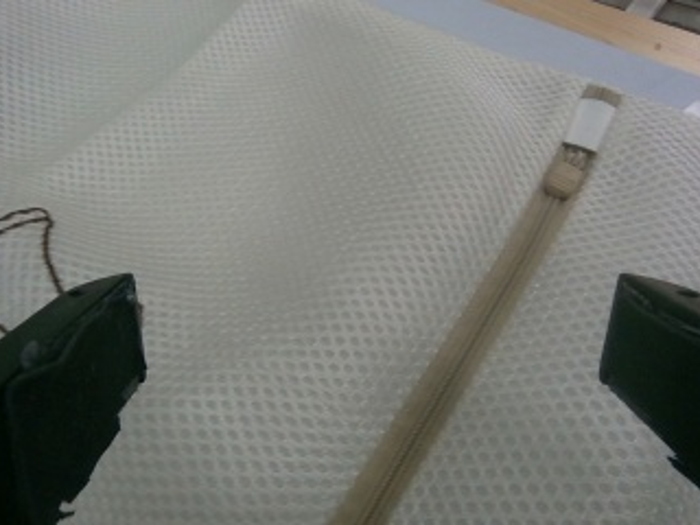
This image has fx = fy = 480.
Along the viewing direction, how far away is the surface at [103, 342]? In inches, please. 3.0 in
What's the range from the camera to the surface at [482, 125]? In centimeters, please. 18.9 cm
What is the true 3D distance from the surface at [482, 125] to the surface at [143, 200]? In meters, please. 0.134 m
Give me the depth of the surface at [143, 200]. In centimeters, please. 17.5 cm
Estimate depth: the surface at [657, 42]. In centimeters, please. 25.5 cm
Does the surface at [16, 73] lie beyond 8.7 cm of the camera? yes
